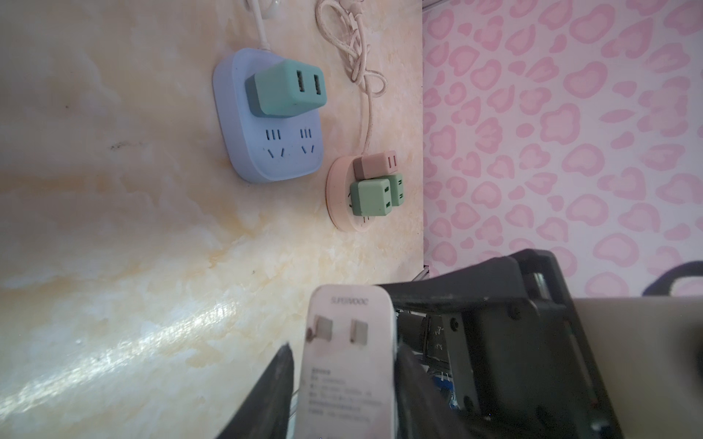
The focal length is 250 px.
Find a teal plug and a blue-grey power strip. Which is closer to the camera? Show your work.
Teal plug: pixel (286, 89), depth ≈ 16.3 cm
Blue-grey power strip: pixel (289, 159), depth ≈ 22.2 cm
Compare the depths: 16.3 < 22.2
Answer: teal plug
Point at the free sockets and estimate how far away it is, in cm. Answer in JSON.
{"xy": [273, 135], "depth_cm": 20.7}
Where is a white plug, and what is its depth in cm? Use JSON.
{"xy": [347, 361], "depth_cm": 7.9}
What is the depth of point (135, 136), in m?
0.152
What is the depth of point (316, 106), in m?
0.186
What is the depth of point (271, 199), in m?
0.242
